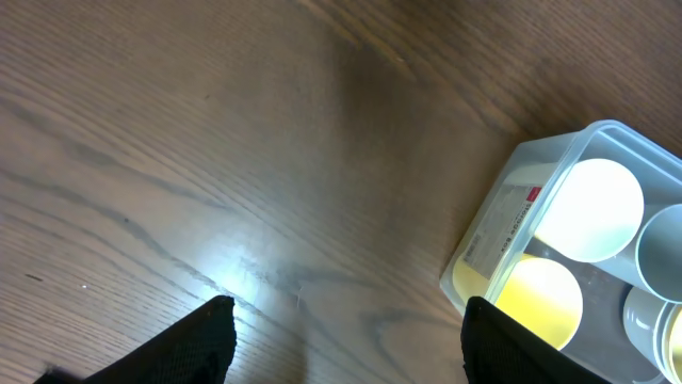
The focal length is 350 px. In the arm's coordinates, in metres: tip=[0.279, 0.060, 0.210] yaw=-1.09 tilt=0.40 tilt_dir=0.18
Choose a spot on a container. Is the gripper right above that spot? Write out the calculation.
Container: at (498, 239)
Where the gripper would land: (312, 211)
Offset right in the image ≈ 0.139 m
Offset up in the image ≈ -0.014 m
Image right, in the arm's axes = (cos(yaw), sin(yaw)) = (cos(-1.09), sin(-1.09)) = (0.462, -0.887)
Image up, in the arm's axes = (-sin(yaw), cos(yaw)) = (0.887, 0.462)
Move = offset right × image right + offset up × image up = 0.139 × (0.462, -0.887) + (-0.014) × (0.887, 0.462) = (0.052, -0.130) m
Target = tip + move = (0.279, 0.060) + (0.052, -0.130) = (0.331, -0.070) m
Distance to move = √(0.052² + (-0.130)²) = 0.140 m
Lined up (within 0.02 m)? 0.140 ≥ 0.02, so no
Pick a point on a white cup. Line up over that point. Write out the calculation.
White cup: at (645, 266)
Where the gripper would land: (312, 211)
Offset right in the image ≈ 0.249 m
Offset up in the image ≈ -0.033 m
Image right, in the arm's axes = (cos(yaw), sin(yaw)) = (cos(-1.09), sin(-1.09)) = (0.462, -0.887)
Image up, in the arm's axes = (-sin(yaw), cos(yaw)) = (0.887, 0.462)
Move = offset right × image right + offset up × image up = 0.249 × (0.462, -0.887) + (-0.033) × (0.887, 0.462) = (0.086, -0.236) m
Target = tip + move = (0.279, 0.060) + (0.086, -0.236) = (0.365, -0.176) m
Distance to move = √(0.086² + (-0.236)²) = 0.251 m
Lined up to begin with (within 0.02 m)? 0.251 ≥ 0.02, so no
